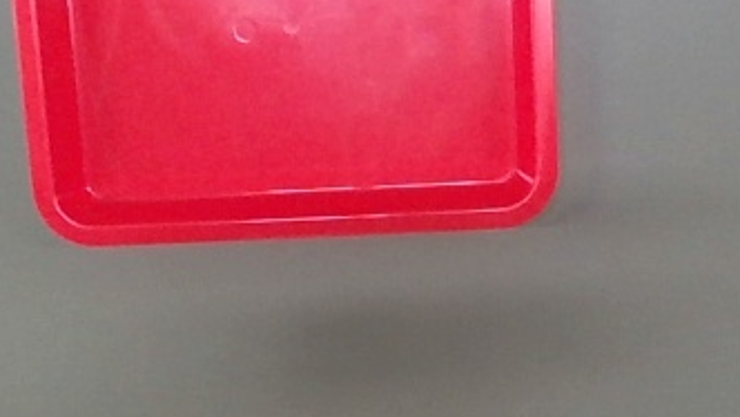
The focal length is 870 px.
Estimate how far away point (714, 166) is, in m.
0.57
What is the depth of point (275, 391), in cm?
58.9
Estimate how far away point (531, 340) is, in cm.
58.5
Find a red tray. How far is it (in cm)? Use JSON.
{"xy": [281, 10], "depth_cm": 55.5}
